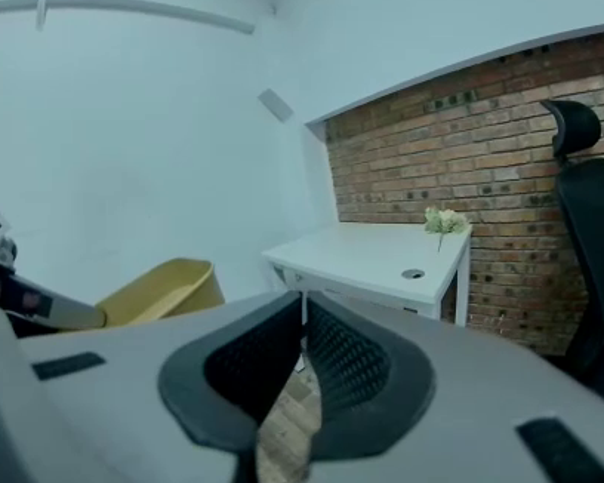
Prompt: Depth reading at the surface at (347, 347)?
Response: about 3.3 inches

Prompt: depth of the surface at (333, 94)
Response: about 39.4 inches

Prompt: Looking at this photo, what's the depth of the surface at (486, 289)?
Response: about 35.1 inches

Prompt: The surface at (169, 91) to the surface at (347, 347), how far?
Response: about 50.3 inches

